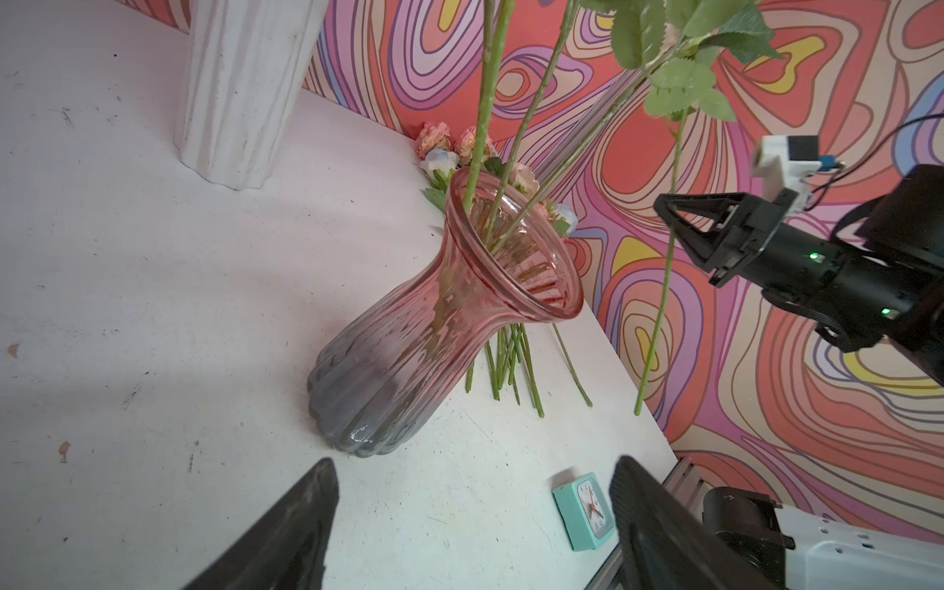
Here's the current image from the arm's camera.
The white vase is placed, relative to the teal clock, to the left in this shot.
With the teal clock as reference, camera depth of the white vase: closer.
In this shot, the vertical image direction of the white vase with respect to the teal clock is up.
